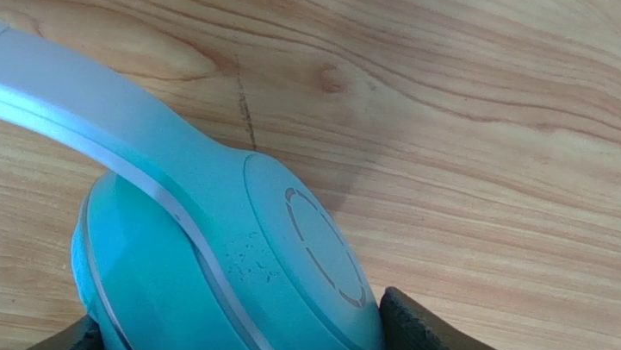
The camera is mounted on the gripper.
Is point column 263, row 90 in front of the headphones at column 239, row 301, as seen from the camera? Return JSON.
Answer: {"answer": false}
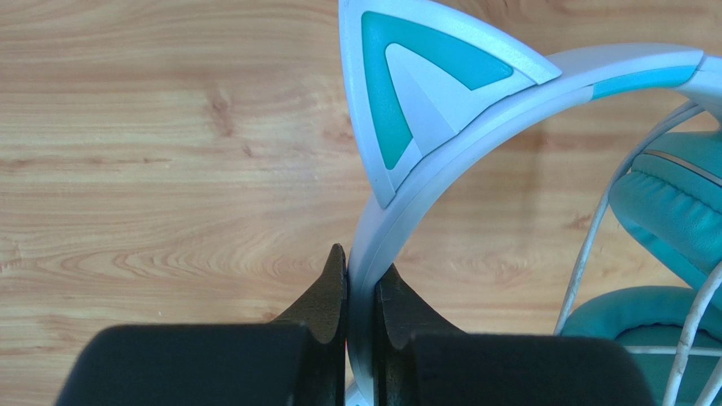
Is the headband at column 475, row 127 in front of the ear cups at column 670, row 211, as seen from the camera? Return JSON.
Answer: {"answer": true}
